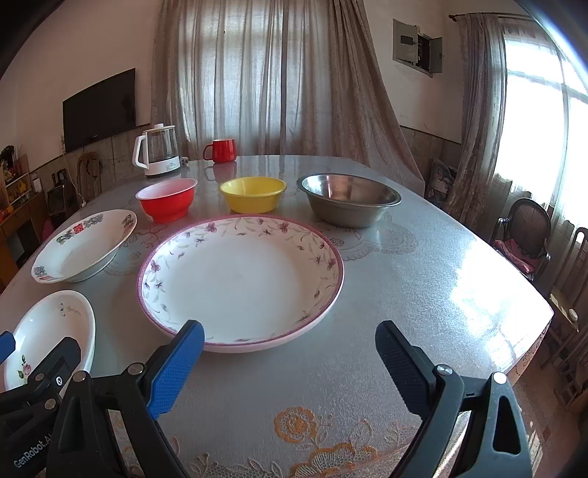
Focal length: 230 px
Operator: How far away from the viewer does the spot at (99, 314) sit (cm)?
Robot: 17.1 cm
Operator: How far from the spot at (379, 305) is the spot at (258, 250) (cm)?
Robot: 15.3 cm
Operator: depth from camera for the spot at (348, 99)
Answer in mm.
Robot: 1499 mm
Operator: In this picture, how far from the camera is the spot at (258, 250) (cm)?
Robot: 27.2 cm
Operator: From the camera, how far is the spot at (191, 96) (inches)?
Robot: 55.4 in
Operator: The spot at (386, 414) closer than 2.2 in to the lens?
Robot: no
